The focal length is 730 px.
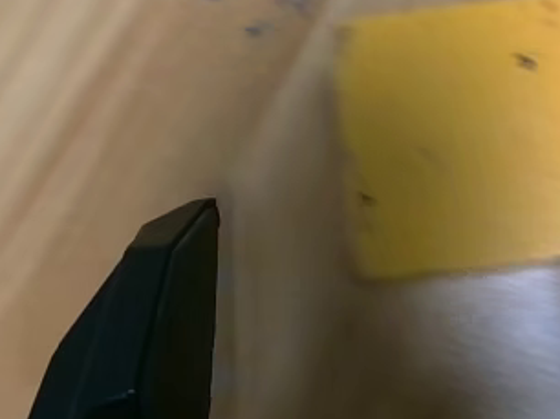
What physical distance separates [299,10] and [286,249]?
0.168 ft

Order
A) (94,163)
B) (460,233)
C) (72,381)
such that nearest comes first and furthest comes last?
1. (72,381)
2. (460,233)
3. (94,163)

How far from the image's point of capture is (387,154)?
4.64 inches

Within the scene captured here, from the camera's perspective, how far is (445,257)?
0.11 metres

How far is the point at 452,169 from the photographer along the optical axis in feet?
0.38

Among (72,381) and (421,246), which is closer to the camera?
(72,381)

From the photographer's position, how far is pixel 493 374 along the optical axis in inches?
5.34

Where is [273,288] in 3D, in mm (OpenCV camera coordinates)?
(-1, 16, 146)

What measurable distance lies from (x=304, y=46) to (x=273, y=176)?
0.093 ft

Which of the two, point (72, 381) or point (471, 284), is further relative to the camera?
point (471, 284)

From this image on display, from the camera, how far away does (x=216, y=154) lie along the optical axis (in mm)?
152

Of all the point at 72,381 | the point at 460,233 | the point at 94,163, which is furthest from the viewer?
the point at 94,163

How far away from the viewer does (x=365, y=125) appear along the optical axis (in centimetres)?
12.0

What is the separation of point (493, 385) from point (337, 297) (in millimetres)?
34

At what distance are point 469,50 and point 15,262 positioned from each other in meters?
0.10

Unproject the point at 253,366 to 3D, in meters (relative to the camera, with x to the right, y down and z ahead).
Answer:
(-0.005, 0.031, 0.144)

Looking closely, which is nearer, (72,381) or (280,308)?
(72,381)

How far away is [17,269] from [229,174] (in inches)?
1.93

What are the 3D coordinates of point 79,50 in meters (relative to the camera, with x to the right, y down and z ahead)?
(-0.044, -0.035, 0.161)

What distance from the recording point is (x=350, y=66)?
122 mm

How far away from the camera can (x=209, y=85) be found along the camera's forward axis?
0.506 feet

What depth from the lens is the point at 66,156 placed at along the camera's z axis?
15.8 centimetres

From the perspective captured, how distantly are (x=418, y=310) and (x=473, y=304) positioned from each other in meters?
0.01
